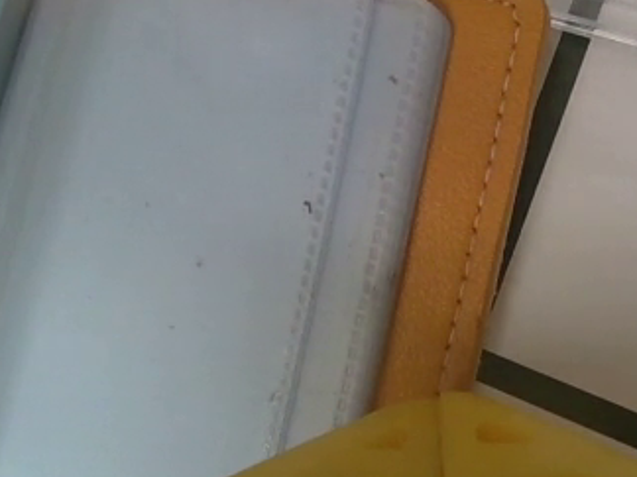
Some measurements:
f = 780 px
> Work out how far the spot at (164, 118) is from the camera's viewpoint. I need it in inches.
4.3 in
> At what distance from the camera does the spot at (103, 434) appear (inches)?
4.1 in
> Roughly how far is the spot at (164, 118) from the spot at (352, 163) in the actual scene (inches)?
1.1 in
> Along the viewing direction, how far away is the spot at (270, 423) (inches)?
3.9 in
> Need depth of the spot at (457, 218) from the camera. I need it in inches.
3.8 in
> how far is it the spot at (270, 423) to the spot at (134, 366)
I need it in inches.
0.8 in
